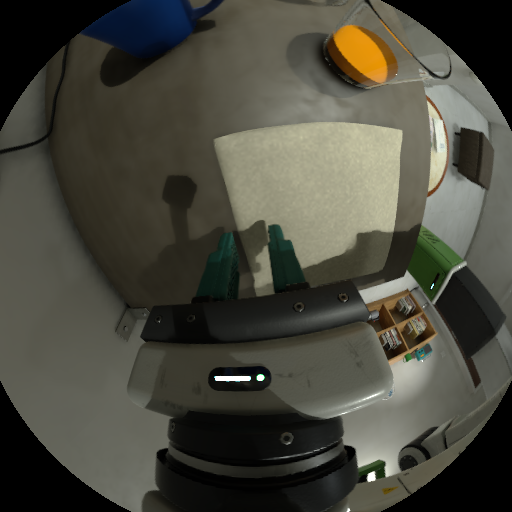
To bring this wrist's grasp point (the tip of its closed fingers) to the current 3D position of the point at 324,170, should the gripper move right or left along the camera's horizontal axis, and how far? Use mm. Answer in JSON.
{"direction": "right", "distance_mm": 69}

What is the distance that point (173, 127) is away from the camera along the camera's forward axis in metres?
0.115

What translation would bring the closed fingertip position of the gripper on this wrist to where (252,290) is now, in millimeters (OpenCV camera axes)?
(-2, 60, 81)

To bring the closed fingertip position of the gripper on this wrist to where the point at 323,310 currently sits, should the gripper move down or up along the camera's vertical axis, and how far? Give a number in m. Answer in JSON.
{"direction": "down", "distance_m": 0.032}

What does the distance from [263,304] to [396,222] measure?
226 mm

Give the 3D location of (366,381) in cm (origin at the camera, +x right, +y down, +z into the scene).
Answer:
(3.1, 3.5, 3.1)

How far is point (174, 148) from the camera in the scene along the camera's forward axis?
0.127 meters

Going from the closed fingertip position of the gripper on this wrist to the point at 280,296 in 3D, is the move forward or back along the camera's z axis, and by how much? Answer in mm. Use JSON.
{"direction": "back", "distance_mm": 87}

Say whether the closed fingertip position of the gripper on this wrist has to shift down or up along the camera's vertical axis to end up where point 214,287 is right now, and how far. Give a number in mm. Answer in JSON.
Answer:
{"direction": "down", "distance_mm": 30}

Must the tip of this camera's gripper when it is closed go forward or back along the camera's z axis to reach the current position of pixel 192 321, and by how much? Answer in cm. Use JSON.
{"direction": "back", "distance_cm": 9.1}

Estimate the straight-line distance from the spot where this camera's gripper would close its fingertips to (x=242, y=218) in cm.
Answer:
2.9

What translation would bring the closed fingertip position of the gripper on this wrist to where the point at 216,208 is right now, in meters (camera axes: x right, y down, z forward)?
(-0.037, -0.035, 0.013)

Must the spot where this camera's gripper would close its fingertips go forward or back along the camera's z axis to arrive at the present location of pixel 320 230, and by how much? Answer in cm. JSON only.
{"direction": "forward", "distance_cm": 2.7}

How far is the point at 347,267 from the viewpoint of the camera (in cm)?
21.2

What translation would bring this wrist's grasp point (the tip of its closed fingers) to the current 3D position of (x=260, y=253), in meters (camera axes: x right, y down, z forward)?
(0.008, 0.010, 0.036)

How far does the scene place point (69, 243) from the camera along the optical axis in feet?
0.506

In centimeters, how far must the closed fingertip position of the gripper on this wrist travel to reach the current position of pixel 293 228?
5.2

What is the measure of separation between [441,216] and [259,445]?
2.519 m

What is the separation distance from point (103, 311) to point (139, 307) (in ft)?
0.243

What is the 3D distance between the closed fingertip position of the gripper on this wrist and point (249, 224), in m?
0.025
